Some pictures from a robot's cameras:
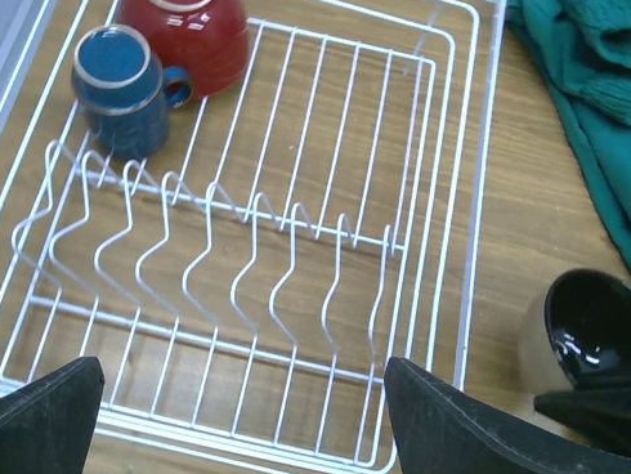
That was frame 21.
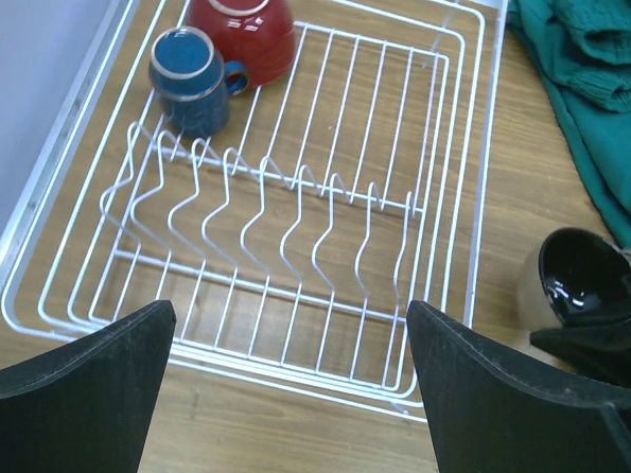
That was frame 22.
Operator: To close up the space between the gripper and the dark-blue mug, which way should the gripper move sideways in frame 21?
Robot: left
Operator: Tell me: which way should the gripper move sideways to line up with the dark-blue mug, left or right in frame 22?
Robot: left
